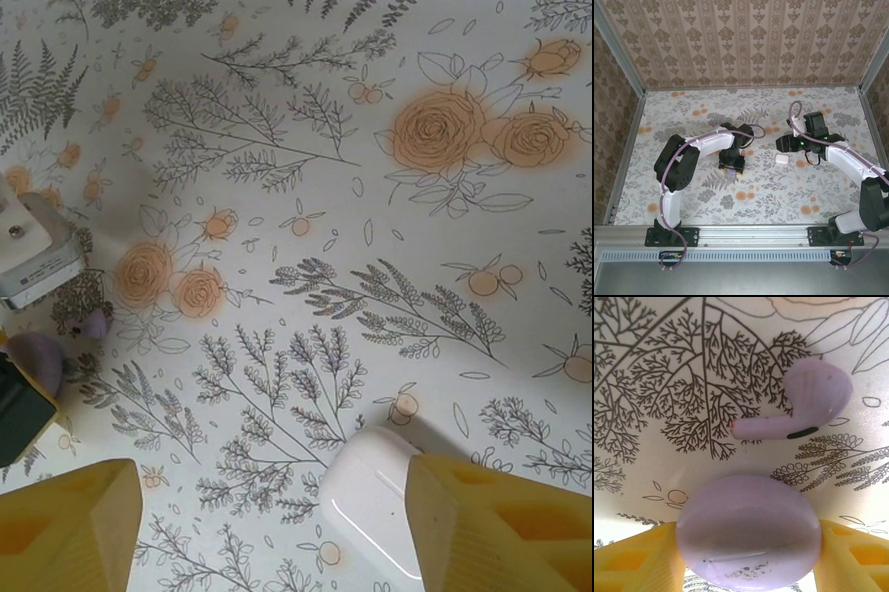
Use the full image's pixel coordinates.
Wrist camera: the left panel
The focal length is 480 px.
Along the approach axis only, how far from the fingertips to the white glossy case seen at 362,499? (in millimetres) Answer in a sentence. Along where the gripper points, the separation between its tips and the white glossy case seen at 362,499 is 62 mm.
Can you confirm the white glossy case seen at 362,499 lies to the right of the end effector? Yes.
